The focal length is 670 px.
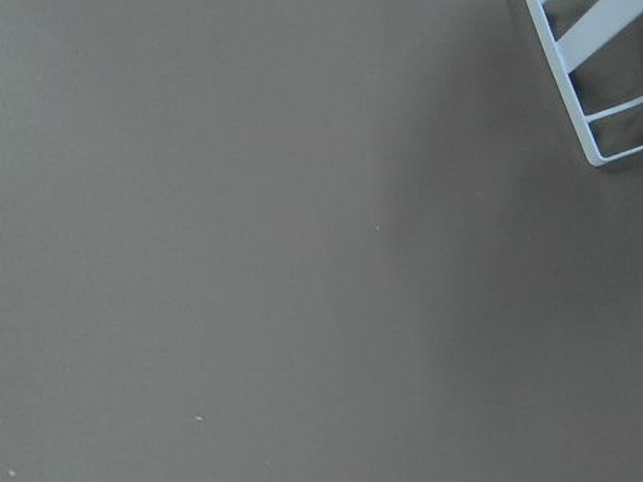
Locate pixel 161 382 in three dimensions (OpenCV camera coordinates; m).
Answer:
(-0.092, 0.081, 0.380)

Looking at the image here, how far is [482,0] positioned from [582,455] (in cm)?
27.8

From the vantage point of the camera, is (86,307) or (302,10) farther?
(302,10)

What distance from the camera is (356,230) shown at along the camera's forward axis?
0.396 m

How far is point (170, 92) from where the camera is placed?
1.317ft

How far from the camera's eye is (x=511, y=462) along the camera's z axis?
38.4cm

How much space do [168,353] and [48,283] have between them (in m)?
0.082

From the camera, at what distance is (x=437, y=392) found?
0.387m

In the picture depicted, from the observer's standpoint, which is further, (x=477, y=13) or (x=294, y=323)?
(x=477, y=13)

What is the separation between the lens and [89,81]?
40.0cm

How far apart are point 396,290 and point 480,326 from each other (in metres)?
0.053

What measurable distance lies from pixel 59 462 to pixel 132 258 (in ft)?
0.400

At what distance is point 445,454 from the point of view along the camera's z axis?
38.2cm

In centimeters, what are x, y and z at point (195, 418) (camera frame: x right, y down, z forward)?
(-7.2, 10.1, 37.8)

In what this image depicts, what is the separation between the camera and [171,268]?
388 millimetres

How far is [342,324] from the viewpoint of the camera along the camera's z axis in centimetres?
38.9

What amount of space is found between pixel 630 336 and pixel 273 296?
21.1 cm

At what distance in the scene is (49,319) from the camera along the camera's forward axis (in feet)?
1.250

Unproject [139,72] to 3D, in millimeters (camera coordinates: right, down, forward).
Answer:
(-110, -102, 402)

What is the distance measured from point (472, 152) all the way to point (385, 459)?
0.188 meters

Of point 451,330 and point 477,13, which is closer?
point 451,330
